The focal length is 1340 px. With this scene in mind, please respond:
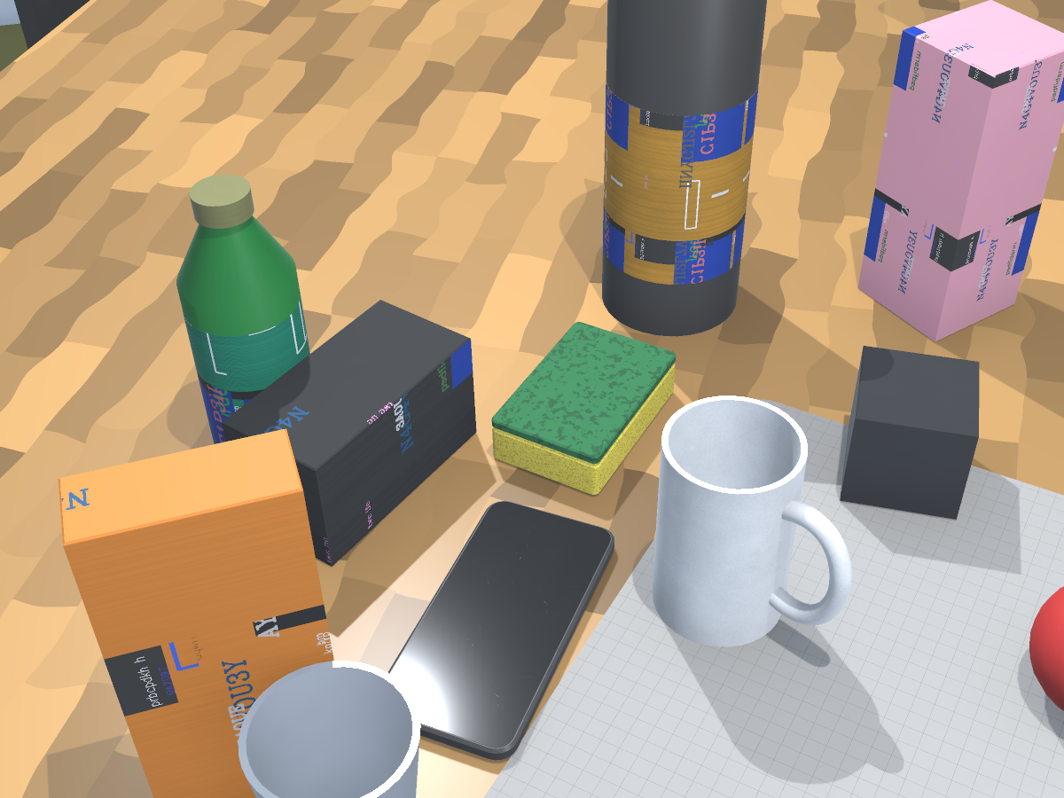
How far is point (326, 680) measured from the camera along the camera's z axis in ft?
1.76

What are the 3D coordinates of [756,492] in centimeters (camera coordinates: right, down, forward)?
(9.8, 4.1, 58.5)

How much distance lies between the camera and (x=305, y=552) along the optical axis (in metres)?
0.50

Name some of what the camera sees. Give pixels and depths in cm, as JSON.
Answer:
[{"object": "box", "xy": [963, 166], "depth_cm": 75.7}, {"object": "sponge", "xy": [583, 407], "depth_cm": 74.5}]

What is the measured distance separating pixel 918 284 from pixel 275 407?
0.40m

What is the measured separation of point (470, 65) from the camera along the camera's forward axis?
1126mm

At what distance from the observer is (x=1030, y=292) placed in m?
0.87

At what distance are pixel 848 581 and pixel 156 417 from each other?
1.373ft

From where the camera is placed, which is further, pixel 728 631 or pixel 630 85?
pixel 630 85

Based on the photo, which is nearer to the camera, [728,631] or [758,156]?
[728,631]

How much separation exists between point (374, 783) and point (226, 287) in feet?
0.84

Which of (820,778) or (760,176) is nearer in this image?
(820,778)

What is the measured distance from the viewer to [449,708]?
2.029ft

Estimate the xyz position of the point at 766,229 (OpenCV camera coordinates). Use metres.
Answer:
(0.163, -0.118, 0.931)

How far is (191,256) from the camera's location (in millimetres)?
678

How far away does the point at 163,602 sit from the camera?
0.49 m

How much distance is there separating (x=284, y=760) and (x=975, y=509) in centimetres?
39.3

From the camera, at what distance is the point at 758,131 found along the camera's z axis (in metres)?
1.03
